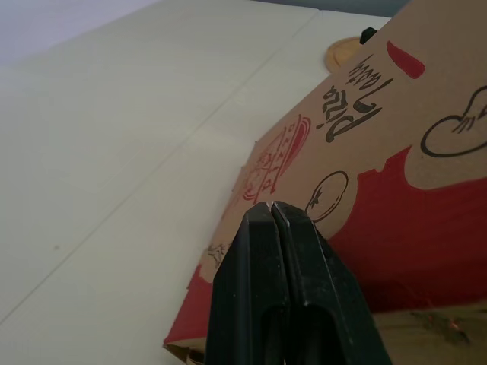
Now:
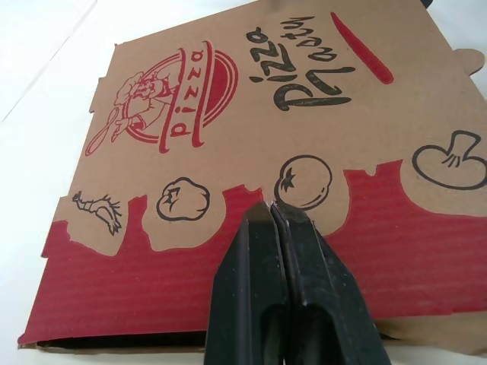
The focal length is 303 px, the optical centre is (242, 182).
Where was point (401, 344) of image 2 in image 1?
out of view
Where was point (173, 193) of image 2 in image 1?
hidden
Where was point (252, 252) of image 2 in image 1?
on the gripper
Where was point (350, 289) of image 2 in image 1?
on the gripper
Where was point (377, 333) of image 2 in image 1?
on the gripper
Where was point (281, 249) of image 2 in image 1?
on the gripper
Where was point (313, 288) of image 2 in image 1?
on the gripper
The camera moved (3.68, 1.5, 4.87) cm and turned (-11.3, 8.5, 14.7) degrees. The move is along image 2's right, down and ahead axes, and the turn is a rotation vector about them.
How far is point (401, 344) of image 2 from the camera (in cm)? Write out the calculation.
Same point in image 1: out of view, so can't triangulate
Estimated depth ≈ 9.3 cm
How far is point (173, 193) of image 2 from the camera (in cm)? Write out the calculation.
Same point in image 1: hidden, so can't triangulate
Estimated depth ≈ 12.5 cm
